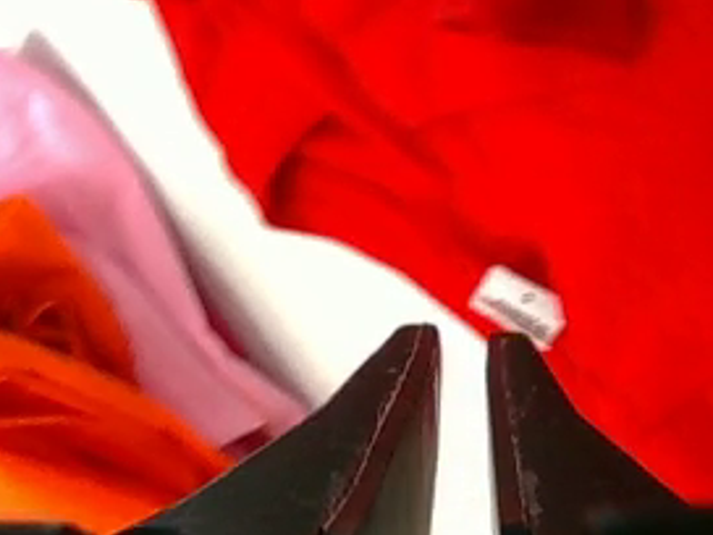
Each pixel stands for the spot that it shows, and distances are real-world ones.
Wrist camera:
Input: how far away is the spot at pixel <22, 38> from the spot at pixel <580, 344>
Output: The distance from the spot at pixel <580, 344> to the spot at pixel <22, 38> is 26.8cm.
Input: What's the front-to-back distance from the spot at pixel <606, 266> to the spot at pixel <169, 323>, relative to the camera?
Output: Along the viewing axis, the spot at pixel <169, 323> lies beyond the spot at pixel <606, 266> by 14.3cm.
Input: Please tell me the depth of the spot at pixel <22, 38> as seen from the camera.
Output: From the lens, the spot at pixel <22, 38> is about 42.5cm away.
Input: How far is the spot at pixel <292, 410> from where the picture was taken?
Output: The spot at pixel <292, 410> lies at roughly 40.7cm from the camera.
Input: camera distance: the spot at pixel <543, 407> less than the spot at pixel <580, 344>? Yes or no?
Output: yes
